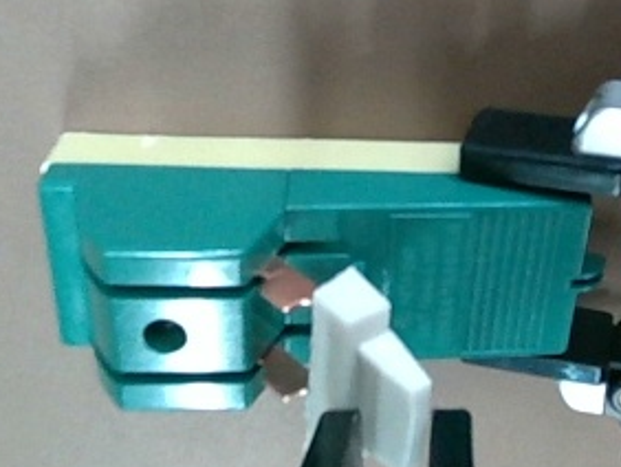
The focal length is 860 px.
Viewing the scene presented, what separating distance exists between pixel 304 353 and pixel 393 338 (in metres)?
0.035

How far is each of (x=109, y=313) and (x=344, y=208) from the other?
50 mm

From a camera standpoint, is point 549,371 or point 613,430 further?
point 613,430

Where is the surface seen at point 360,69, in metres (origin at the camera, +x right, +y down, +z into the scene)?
(0.012, -0.038, 0.196)

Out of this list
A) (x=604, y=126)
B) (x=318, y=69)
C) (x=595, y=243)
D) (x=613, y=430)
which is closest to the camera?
(x=604, y=126)

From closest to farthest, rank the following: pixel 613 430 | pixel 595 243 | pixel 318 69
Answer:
pixel 318 69 < pixel 595 243 < pixel 613 430

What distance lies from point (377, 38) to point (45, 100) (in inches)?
3.01

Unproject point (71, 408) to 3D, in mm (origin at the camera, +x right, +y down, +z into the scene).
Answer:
(-64, 47, 252)

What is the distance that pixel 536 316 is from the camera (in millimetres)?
194

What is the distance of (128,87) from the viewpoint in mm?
200

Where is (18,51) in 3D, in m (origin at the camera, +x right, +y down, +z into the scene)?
(-0.063, -0.040, 0.197)

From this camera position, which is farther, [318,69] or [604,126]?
[318,69]

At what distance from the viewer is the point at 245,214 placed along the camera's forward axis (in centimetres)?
17.6

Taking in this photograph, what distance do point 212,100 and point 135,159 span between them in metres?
0.022

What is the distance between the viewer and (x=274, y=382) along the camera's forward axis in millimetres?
186

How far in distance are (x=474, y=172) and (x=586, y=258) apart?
0.115 ft

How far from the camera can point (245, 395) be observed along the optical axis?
0.185 meters

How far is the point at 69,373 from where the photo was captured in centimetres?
24.5

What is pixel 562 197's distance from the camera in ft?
0.597

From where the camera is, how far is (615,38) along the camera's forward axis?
0.189m

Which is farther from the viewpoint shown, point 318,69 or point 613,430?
point 613,430

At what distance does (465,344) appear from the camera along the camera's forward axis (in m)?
0.198

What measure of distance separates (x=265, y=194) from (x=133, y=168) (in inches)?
1.17
